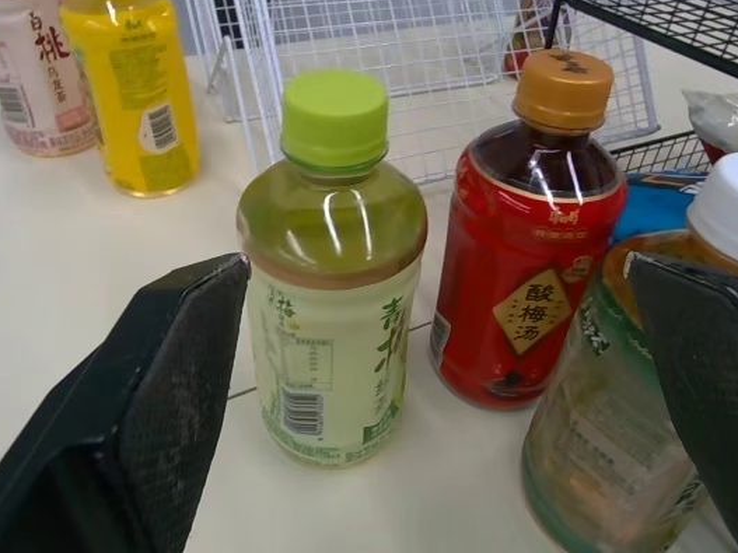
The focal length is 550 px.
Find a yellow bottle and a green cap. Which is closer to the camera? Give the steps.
Yellow bottle: at (121, 24), depth ≈ 30.1 cm
Green cap: at (336, 108), depth ≈ 14.9 cm
Comparison: 14.9 < 30.1
Closer to the camera: green cap
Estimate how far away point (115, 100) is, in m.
0.320
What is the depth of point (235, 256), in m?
0.098
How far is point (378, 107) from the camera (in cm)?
15.3
